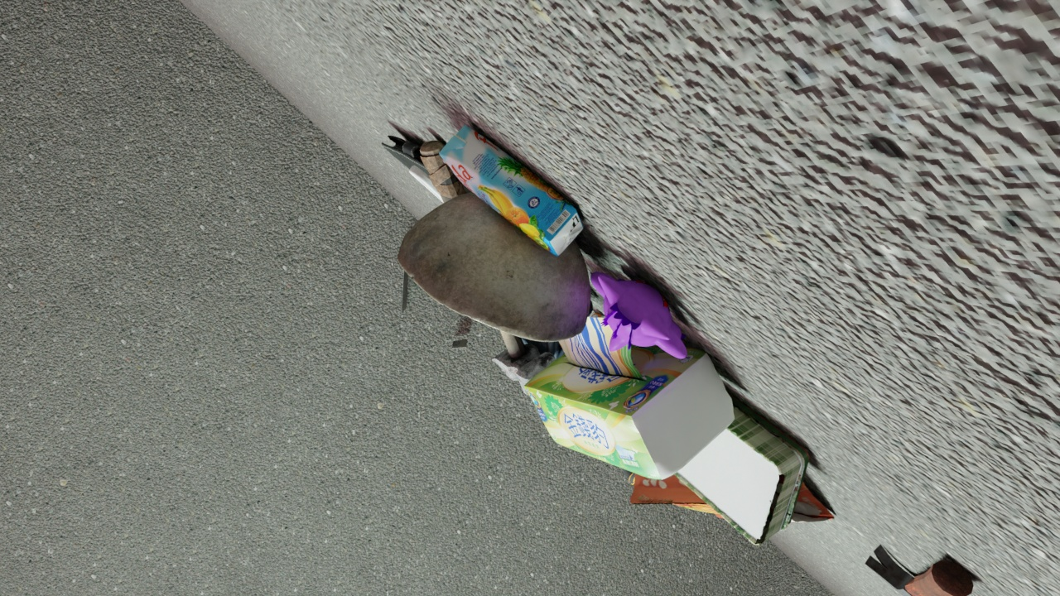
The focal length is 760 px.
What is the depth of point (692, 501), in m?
0.886
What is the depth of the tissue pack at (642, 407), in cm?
73.2
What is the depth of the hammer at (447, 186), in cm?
87.3
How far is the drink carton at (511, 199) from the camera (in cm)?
60.1
